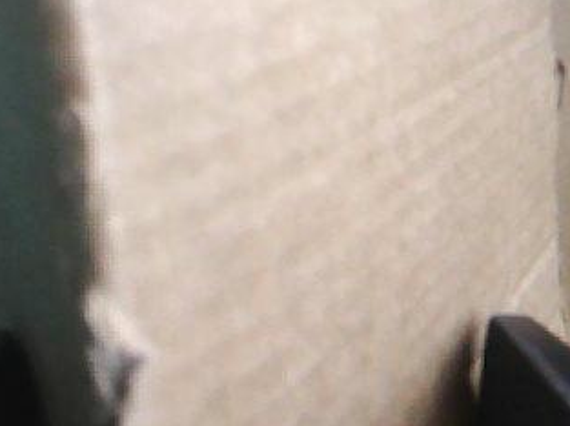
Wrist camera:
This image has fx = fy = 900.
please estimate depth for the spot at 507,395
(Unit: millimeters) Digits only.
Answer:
111
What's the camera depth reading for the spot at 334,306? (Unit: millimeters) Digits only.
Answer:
98
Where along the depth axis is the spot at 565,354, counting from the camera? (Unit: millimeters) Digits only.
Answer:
107
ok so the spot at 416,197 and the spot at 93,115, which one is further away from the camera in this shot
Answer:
spot at 416,197
